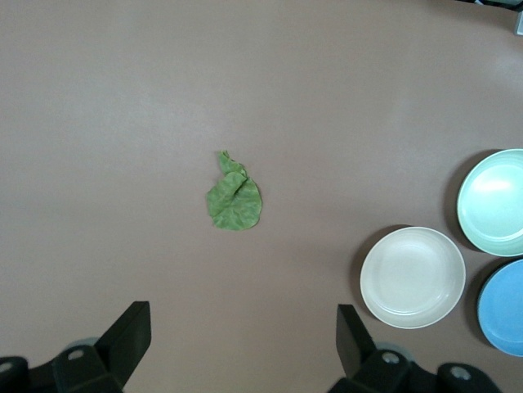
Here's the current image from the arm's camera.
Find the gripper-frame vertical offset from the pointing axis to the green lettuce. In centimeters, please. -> Move 2.3 centimetres up.
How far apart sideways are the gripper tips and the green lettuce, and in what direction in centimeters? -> 4.4 centimetres to the left, roughly.
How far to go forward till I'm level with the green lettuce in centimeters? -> Around 42.8 centimetres to go.
